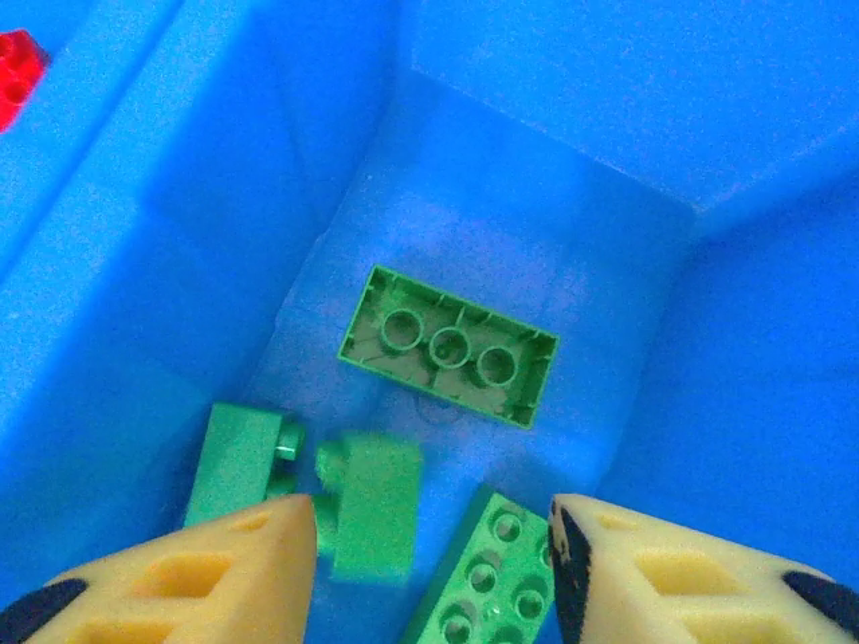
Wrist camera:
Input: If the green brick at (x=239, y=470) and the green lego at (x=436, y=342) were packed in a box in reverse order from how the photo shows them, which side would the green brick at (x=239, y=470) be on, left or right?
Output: right
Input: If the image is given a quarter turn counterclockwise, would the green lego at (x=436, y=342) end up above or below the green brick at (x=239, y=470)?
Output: above
